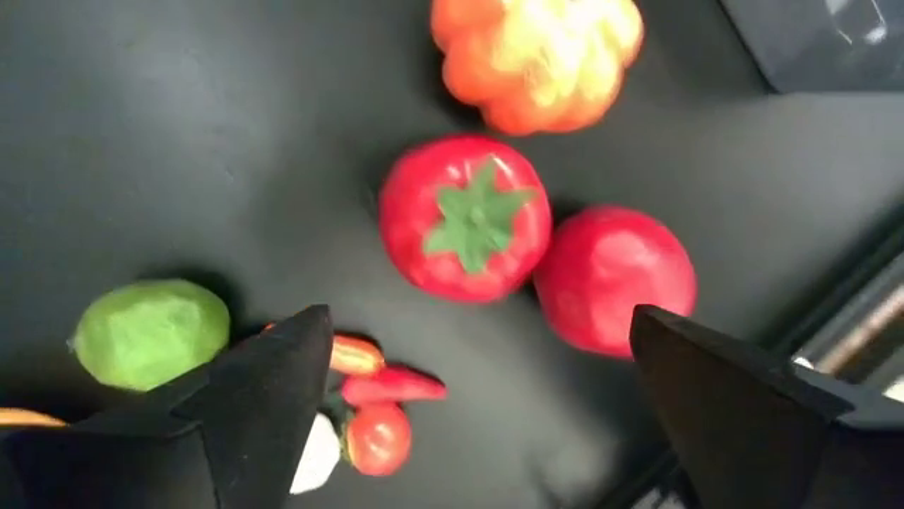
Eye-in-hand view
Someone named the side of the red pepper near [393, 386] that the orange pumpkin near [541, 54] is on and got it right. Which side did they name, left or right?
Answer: Right
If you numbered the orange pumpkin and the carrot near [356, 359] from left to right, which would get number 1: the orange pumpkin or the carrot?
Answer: The carrot
